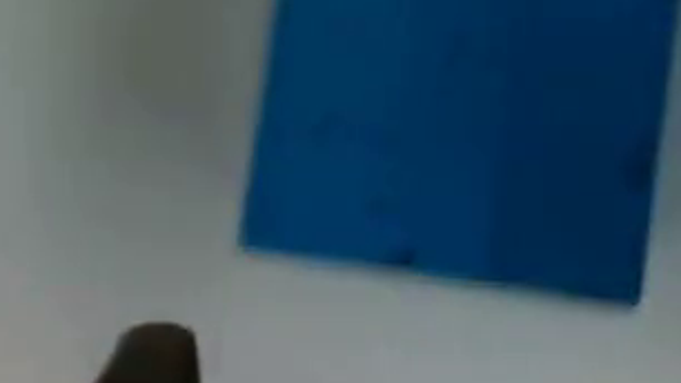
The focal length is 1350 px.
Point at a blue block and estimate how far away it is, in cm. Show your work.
Position in the image: (472, 52)
Opposite edges: (273, 49), (663, 102)
Size in pixels = √((663 − 273)² + (102 − 49)²) = 394 px
True size ≈ 4.7 cm
Distance from the camera = focal length × true size / size in pixels = 1350 × 4.7 / 394 = 16.1 cm
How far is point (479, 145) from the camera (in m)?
0.16
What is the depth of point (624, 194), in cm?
16.1
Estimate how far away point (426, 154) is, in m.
0.16
